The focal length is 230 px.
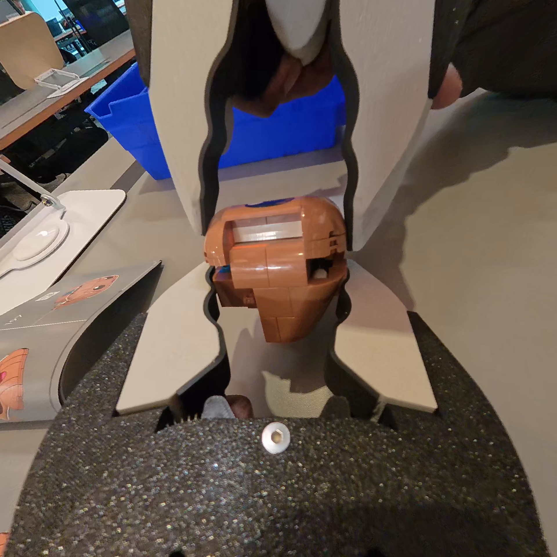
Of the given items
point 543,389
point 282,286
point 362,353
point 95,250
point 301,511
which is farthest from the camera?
point 95,250

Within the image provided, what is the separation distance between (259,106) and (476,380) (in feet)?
0.643

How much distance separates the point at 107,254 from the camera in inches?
11.13

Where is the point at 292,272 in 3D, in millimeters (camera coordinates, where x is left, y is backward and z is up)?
(-6, -92, 2)

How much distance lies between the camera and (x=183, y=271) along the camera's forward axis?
23.8 centimetres

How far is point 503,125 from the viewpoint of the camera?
9.60 inches

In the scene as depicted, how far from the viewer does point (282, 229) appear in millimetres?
93

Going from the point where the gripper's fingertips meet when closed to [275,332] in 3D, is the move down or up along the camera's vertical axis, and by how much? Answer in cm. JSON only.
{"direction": "down", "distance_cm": 3.6}

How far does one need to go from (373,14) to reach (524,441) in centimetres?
19.3

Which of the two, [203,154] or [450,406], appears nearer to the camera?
[450,406]

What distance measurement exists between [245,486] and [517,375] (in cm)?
16.9

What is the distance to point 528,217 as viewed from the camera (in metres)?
0.183

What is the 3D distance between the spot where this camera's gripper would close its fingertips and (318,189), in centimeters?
15.0

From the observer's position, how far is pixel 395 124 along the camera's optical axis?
0.077 meters

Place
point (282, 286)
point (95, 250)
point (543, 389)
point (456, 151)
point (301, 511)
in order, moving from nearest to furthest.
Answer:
point (301, 511), point (282, 286), point (543, 389), point (456, 151), point (95, 250)

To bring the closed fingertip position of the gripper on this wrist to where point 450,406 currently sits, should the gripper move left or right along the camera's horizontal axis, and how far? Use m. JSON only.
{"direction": "right", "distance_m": 0.044}

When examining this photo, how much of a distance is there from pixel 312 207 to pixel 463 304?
5.58 inches

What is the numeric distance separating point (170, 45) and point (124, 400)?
0.110 metres

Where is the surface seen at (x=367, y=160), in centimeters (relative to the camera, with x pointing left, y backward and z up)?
(-3.1, -8.2, 4.1)

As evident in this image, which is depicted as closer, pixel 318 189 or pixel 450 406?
pixel 450 406

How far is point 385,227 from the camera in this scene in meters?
0.209

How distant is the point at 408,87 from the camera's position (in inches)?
2.86

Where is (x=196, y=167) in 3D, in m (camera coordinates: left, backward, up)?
(0.032, -0.090, 0.043)

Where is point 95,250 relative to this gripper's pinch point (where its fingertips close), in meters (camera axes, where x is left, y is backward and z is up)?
(0.229, -0.149, 0.026)

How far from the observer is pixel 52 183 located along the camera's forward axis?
68.98 inches

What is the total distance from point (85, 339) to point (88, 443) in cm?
21.6

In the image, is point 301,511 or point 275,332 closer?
point 301,511
